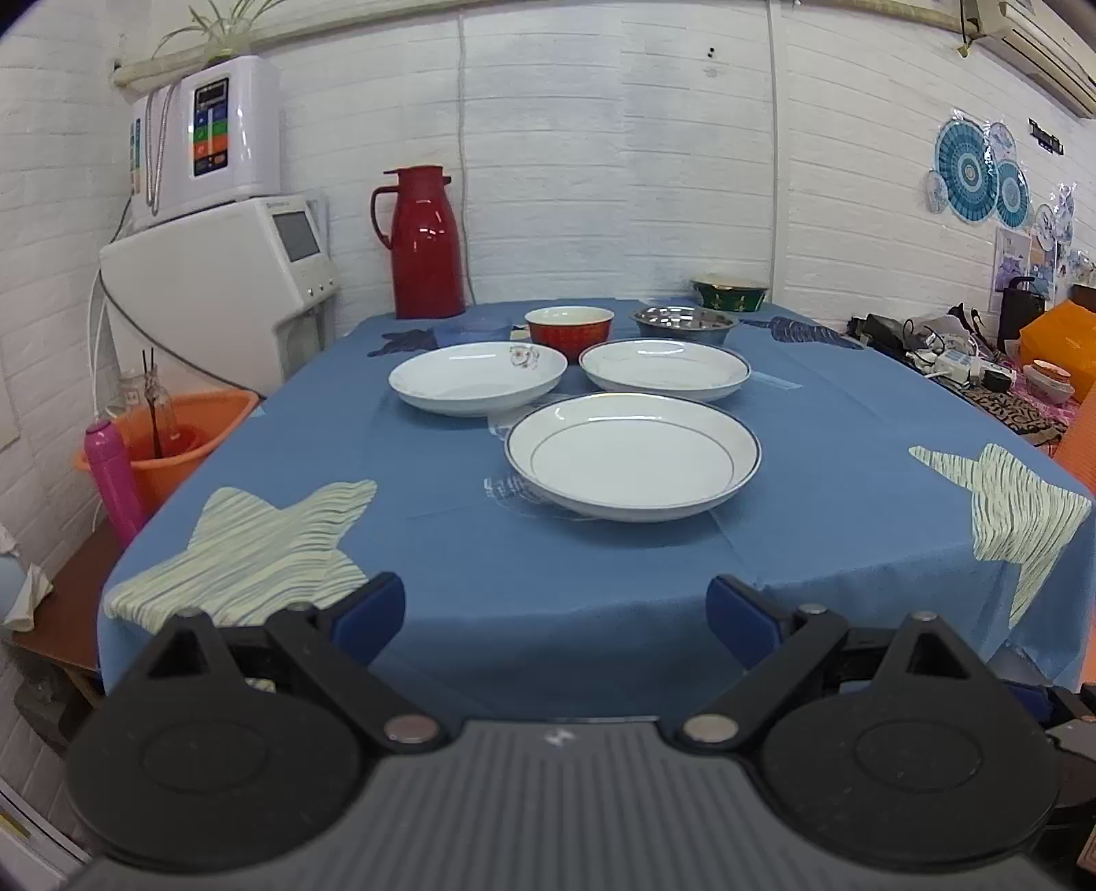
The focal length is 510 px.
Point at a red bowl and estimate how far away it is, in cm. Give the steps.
Location: (569, 330)
Edge pixels: (529, 334), (609, 334)
Span in pixels = 609 − 529 = 80 px
True span ≈ 9.4 cm
Distance = focal length × true span / span in pixels = 510 × 9.4 / 80 = 59.9 cm
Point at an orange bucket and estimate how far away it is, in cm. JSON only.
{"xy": [178, 438], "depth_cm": 67.5}
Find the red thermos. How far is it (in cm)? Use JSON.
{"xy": [425, 244], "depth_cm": 85.5}
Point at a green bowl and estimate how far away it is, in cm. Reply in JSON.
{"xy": [729, 290], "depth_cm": 90.2}
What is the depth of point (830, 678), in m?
0.082
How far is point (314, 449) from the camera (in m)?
0.417
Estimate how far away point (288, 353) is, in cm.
83.5
